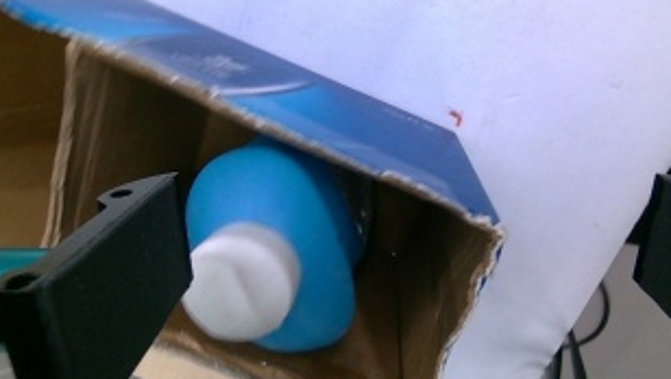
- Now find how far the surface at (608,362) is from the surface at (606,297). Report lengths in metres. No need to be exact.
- 0.18 metres.
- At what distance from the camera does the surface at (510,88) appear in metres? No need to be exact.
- 0.30 metres.
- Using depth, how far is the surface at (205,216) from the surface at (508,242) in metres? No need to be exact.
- 0.24 metres.
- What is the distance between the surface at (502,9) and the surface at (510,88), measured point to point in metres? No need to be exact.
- 0.05 metres.
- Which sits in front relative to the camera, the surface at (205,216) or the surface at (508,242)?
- The surface at (205,216).
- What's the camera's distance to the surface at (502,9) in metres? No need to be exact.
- 0.28 metres.
